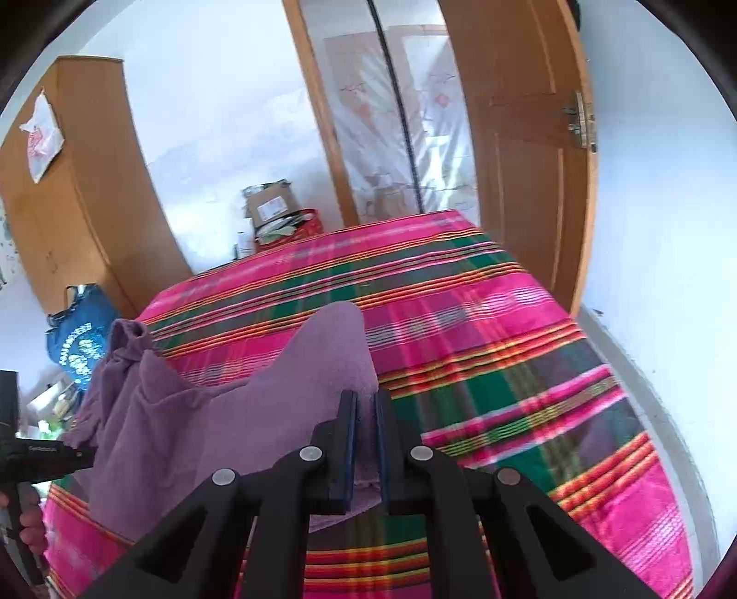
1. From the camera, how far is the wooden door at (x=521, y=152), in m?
0.862m
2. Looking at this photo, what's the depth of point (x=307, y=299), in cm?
38.1cm
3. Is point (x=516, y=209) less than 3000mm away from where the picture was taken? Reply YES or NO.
YES
